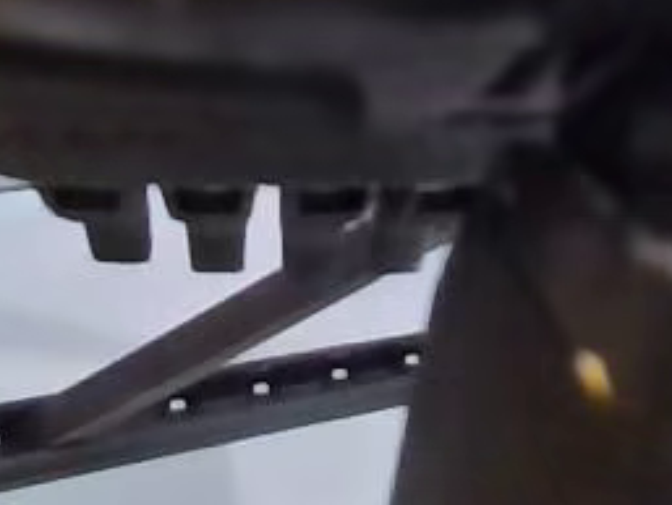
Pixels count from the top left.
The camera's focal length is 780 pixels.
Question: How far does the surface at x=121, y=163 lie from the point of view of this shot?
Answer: approximately 6.8 cm

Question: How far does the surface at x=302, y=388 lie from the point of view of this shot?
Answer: approximately 51.3 cm

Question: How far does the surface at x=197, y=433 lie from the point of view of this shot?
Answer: approximately 49.0 cm

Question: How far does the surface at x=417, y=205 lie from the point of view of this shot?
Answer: approximately 8.4 cm

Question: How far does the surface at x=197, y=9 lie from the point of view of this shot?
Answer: approximately 5.0 cm

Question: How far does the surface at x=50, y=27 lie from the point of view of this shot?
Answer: approximately 5.1 cm

